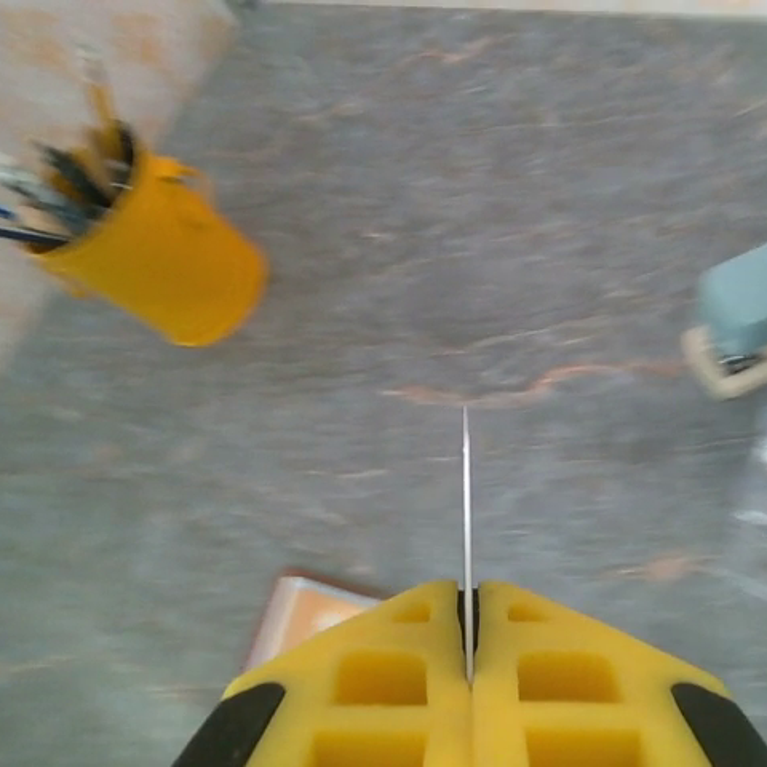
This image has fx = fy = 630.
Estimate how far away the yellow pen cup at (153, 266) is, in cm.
40.2
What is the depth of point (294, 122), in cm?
51.2
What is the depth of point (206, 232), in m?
0.400
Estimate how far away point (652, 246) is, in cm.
35.5
